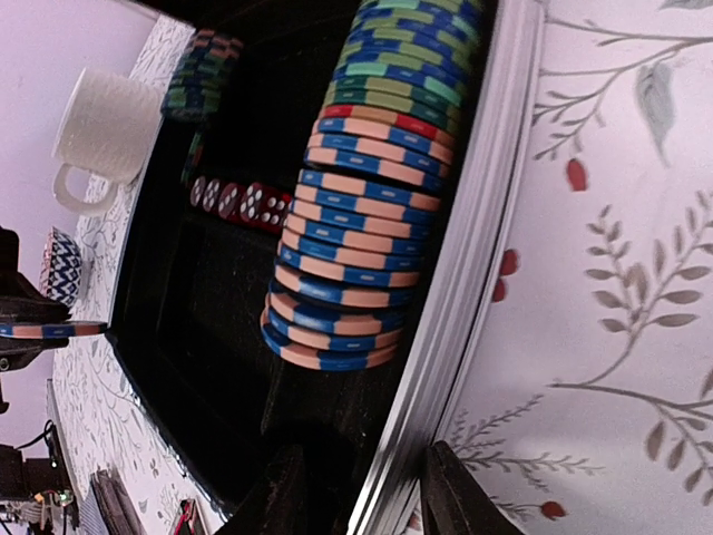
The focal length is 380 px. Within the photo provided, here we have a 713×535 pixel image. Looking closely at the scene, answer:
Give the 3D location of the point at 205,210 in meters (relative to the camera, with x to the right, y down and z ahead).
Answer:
(-0.069, -0.025, 0.162)

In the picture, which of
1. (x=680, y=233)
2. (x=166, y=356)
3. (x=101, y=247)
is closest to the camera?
(x=680, y=233)

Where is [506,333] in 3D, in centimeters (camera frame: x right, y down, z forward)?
(3.9, 1.8, 9.5)

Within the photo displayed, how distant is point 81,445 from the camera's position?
351mm

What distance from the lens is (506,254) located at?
0.324ft

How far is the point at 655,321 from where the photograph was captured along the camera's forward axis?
0.071 m

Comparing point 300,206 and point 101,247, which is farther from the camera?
point 101,247

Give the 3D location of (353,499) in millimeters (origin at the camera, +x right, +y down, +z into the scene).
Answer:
(-1, 60, 84)

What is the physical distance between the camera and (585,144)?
88mm

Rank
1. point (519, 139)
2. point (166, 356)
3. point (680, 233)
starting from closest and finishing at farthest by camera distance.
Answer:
point (680, 233) → point (519, 139) → point (166, 356)

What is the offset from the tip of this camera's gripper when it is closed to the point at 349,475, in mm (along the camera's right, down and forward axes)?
(-4, 15, 16)

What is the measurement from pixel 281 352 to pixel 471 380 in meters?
0.052

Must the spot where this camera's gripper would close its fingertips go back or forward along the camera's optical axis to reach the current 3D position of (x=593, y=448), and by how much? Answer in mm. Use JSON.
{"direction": "back", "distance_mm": 19}

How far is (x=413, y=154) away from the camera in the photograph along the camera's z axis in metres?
0.083

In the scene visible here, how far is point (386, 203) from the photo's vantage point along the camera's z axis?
83 millimetres

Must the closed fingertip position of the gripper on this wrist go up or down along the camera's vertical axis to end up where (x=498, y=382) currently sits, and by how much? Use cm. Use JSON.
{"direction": "up", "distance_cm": 2.1}

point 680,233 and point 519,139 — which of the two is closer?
point 680,233

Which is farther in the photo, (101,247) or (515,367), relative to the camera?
(101,247)

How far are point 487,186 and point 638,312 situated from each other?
0.162 feet

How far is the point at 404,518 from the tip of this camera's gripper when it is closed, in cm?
2.6

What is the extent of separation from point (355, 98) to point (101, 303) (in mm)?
359

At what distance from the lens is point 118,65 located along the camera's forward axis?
49.6 centimetres

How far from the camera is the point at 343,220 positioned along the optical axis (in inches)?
3.27

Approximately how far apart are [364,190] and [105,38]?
0.673 m

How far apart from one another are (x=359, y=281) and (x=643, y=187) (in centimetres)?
7.7

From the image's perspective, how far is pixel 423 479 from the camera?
0.088m

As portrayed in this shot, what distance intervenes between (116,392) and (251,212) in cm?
24.8
